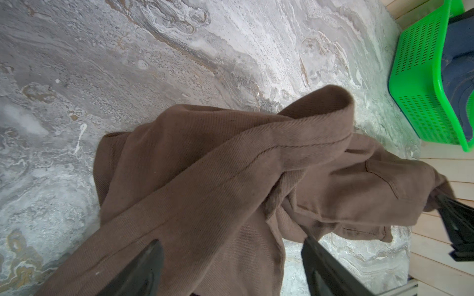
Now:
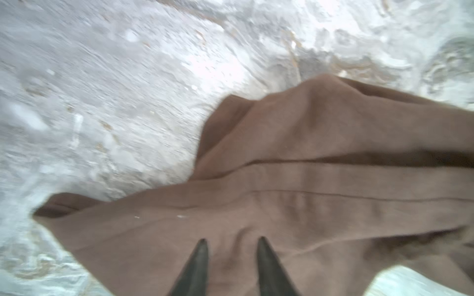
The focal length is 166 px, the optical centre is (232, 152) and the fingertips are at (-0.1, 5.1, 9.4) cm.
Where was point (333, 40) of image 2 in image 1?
[280, 95]
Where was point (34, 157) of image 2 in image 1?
[27, 161]
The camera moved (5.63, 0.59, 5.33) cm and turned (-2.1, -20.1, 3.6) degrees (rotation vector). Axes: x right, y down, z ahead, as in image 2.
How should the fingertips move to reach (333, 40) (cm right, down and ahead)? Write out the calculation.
In image 1: (280, 95)
Lens distortion: small
With the camera's turn undone = (280, 95) rotated by (2.1, 20.1, -3.6) degrees = (350, 71)
Parallax in y = 71 − 40 = 31 px
Pixels from centre = 71 − 152 = -81 px
Depth = (focal length × move down − pixels from centre × move ahead) ÷ parallax = (166 × 0.59 − (-81) × 5.33) ÷ 31 = (97.94 − (-431.73)) ÷ 31 = 529.67 ÷ 31 = 17.1 cm
Right of the camera ≈ 10.4 cm
Down from the camera ≈ -10.8 cm
Offset = (right, down, depth) − fingertips = (10.4, -10.8, 17.1) − (-0.1, 5.1, 9.4) = (10.5, -15.9, 7.7) cm
Would closing now pinch that exact spot? no
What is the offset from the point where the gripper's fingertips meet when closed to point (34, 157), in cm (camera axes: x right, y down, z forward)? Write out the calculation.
In image 1: (27, 161)
Lens distortion: small
With the camera's turn undone = (27, 161) rotated by (2.1, 20.1, -3.6) degrees = (133, 161)
Parallax in x = 133 − 34 = 99 px
Pixels from centre = 133 − 232 = -99 px
Depth = (focal length × move right − pixels from centre × move ahead) ÷ parallax = (166 × 5.63 − (-99) × 5.33) ÷ 99 = (934.58 − (-527.67)) ÷ 99 = 1462.25 ÷ 99 = 14.8 cm
Right of the camera = (x − centre x) × depth ÷ focal length = (34 − 232) × 14.8 ÷ 166 = -17.7 cm
Down from the camera = (y − centre y) × depth ÷ focal length = (157 − 152) × 14.8 ÷ 166 = 0.4 cm
Offset = (right, down, depth) − fingertips = (-17.7, 0.4, 14.8) − (-0.1, 5.1, 9.4) = (-17.6, -4.7, 5.4) cm
Would closing now pinch that exact spot? no
